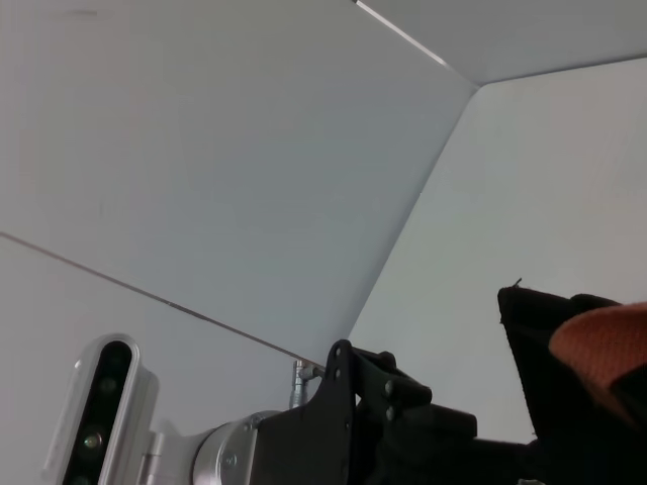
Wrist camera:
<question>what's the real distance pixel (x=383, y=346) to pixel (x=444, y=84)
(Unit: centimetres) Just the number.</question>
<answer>32.4</answer>
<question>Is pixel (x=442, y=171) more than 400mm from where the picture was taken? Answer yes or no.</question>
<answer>Yes</answer>
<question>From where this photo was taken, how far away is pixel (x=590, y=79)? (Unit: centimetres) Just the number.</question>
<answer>56.9</answer>
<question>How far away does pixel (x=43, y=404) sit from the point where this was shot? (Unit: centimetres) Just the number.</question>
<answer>66.4</answer>
